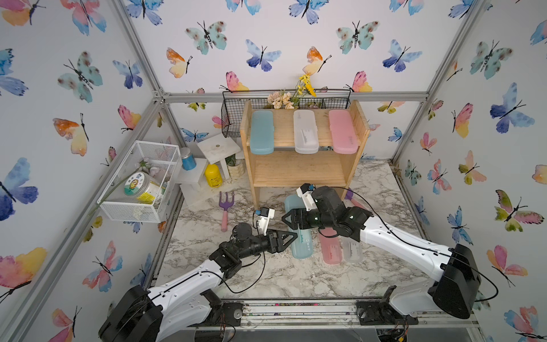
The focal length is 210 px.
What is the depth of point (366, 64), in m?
0.878
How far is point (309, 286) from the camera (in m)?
0.817
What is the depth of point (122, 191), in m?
0.647
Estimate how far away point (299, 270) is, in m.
0.855
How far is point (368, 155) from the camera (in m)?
1.256
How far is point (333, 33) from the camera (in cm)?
80.0
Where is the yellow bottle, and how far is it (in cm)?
(214, 177), 103.7 cm
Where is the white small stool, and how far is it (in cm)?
(217, 148), 97.0 cm
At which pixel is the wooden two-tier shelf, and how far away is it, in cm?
(274, 169), 91.0 cm
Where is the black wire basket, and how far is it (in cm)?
(232, 109), 97.8 cm
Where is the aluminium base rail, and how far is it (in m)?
(333, 313), 0.763 m
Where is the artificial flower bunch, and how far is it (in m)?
(282, 99), 0.825 m
